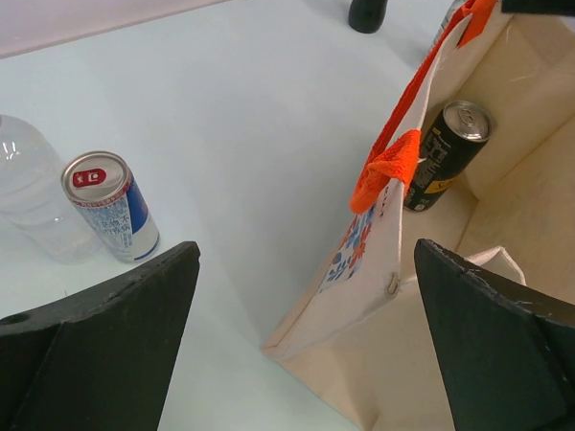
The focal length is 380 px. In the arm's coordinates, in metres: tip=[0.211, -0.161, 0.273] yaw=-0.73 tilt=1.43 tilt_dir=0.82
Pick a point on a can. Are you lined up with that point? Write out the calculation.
Can: at (446, 153)
Going straight down, the gripper lands at: (276, 356)
Error right in the image ≈ 0.165 m
Error up in the image ≈ 0.186 m
Image right, in the arm's axes = (cos(yaw), sin(yaw)) = (cos(-0.73), sin(-0.73)) = (0.745, -0.667)
Image up, in the arm's axes = (-sin(yaw), cos(yaw)) = (0.667, 0.745)
Move = error right × image right + error up × image up = 0.165 × (0.745, -0.667) + 0.186 × (0.667, 0.745) = (0.247, 0.029) m
New position = tip + move = (0.211, -0.161) + (0.247, 0.029) = (0.458, -0.132) m
Length of the move = √(0.247² + 0.029²) = 0.249 m
Lined up (within 0.02 m)? 0.249 ≥ 0.02, so no
